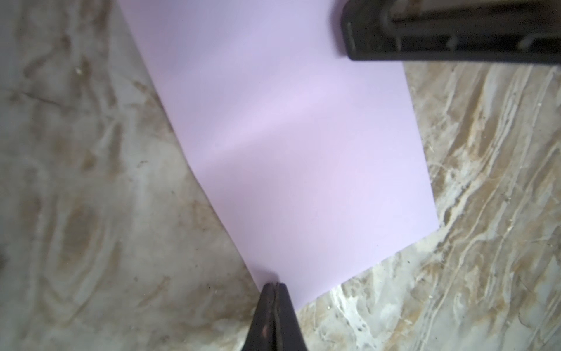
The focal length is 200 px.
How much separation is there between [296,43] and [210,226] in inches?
3.08

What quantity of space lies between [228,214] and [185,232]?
1.9 centimetres

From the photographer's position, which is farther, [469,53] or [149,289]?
[149,289]

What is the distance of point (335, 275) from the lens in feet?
0.34

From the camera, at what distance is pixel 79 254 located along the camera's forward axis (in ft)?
0.26

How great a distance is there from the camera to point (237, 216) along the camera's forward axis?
3.42 inches

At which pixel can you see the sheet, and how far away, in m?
[288, 137], 0.084 m

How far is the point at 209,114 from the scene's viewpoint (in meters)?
0.08

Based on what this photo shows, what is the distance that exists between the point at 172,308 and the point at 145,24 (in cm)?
10.6

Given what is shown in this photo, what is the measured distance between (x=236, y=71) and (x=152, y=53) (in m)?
0.03

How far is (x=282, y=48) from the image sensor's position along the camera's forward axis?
7.7 centimetres

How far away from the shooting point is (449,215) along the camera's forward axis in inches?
4.27

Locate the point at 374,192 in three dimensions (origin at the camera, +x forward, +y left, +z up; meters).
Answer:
(0.097, -0.048, -0.004)

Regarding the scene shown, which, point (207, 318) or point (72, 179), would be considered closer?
point (72, 179)

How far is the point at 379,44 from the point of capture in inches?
2.68

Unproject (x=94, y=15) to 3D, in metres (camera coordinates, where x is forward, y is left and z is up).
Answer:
(0.065, 0.060, 0.052)

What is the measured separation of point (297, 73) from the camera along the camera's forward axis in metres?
0.08
